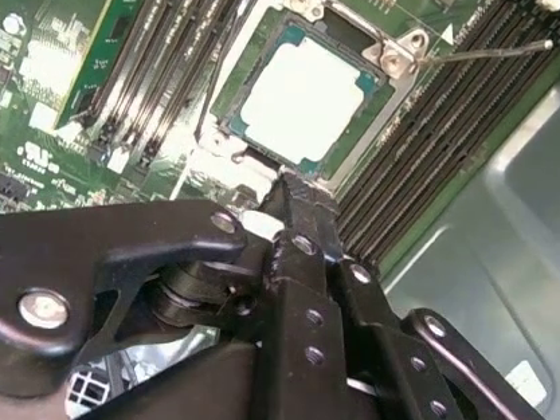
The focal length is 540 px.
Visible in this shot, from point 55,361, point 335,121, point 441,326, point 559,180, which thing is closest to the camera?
point 55,361

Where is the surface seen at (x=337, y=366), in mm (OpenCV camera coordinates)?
(9, 24, 82)

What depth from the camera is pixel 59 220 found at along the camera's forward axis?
8.6cm

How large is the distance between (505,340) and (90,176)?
0.641ft

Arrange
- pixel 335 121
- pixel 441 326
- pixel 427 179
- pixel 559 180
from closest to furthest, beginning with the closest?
pixel 441 326 → pixel 559 180 → pixel 335 121 → pixel 427 179

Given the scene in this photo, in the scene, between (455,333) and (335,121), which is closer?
(455,333)

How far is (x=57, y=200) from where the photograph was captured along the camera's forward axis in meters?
0.26

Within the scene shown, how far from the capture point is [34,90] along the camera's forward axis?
9.32 inches

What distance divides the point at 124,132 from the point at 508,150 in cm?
17.6

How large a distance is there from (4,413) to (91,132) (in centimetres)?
19.8

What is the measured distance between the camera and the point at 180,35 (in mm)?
225

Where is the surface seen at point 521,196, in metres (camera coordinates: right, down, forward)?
(0.102, -0.005, 0.228)

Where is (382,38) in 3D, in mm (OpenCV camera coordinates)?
(42, -70, 225)

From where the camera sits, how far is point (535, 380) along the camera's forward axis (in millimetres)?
174

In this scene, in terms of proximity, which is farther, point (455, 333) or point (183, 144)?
point (183, 144)

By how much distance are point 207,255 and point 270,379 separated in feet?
0.12

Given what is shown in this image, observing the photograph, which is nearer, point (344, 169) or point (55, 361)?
point (55, 361)

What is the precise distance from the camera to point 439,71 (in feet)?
0.78

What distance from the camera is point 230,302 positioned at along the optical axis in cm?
11.2

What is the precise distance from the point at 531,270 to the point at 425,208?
7.1 cm

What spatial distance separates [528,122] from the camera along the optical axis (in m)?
0.25

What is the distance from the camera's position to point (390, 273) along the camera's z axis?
282 mm

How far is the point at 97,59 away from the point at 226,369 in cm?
16.6
